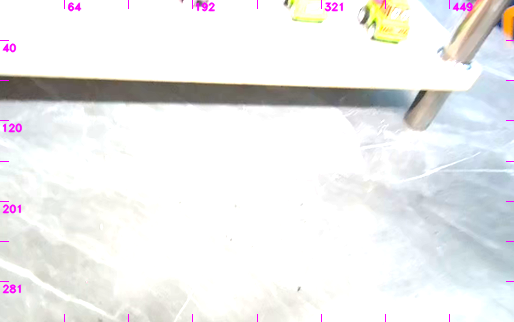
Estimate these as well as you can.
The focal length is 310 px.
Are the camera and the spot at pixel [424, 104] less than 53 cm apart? yes
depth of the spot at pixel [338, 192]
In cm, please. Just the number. 23.5
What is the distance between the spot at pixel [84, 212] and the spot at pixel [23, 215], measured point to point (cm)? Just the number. 3.2
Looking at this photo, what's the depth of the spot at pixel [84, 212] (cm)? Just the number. 19.8
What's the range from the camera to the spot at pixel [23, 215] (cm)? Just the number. 19.2
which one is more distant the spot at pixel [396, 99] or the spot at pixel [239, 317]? spot at pixel [396, 99]
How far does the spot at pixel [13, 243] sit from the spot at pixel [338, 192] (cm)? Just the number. 20.5
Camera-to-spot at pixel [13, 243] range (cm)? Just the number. 18.1
